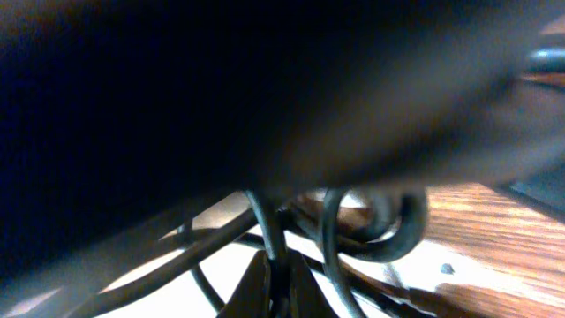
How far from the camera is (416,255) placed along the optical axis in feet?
0.306

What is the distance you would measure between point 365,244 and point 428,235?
0.078 feet

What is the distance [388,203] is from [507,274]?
0.116 feet

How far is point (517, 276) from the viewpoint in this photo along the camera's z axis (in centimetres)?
7.4

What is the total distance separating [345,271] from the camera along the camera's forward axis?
11.4 centimetres

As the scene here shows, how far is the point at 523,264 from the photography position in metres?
0.072

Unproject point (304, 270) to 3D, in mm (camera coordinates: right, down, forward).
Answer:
(6, 30, 75)

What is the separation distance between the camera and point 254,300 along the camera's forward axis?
0.061 meters

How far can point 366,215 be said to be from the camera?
0.337ft

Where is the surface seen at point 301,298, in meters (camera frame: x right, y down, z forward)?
(0.005, 0.030, 0.062)

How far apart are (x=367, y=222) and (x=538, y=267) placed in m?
0.046

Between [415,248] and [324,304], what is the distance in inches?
1.87

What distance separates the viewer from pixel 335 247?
4.42 inches

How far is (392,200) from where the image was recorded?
3.73 inches

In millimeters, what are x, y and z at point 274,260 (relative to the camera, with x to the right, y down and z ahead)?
(-2, 30, 83)

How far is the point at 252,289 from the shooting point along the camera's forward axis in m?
0.066
